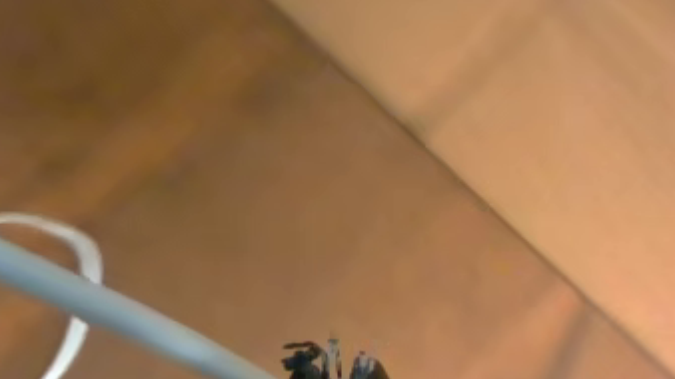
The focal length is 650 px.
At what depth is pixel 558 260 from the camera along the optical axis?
33.0 centimetres

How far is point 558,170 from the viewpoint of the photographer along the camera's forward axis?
0.277 metres

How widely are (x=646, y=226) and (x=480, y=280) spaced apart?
8.6 cm

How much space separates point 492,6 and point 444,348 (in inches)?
6.30

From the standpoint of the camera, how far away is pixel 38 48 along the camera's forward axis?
0.305 meters

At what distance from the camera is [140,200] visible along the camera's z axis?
11.67 inches

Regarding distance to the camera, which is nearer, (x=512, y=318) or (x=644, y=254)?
(x=644, y=254)

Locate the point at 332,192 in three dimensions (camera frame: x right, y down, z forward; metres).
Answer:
(-0.002, 0.001, 0.319)

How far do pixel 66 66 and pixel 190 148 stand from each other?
0.071 m

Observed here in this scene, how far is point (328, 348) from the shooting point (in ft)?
0.969

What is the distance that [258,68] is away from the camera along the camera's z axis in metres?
0.327

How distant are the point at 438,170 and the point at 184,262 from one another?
5.31 inches

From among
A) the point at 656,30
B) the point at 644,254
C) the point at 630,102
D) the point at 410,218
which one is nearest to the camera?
the point at 656,30

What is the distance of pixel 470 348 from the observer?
0.312 m

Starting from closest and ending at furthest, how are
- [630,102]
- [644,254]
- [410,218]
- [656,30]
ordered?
[656,30], [630,102], [644,254], [410,218]

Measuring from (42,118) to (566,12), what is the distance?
22.9 centimetres

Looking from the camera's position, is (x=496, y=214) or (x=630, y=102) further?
(x=496, y=214)

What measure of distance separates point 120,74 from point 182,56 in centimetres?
3.1

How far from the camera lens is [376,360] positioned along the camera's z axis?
29.7 cm

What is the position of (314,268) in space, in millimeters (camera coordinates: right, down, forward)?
(-11, 37, 306)

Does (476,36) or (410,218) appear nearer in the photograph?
(476,36)

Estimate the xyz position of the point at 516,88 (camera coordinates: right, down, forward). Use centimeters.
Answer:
(7.1, -4.0, 25.8)

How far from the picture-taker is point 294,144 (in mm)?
320
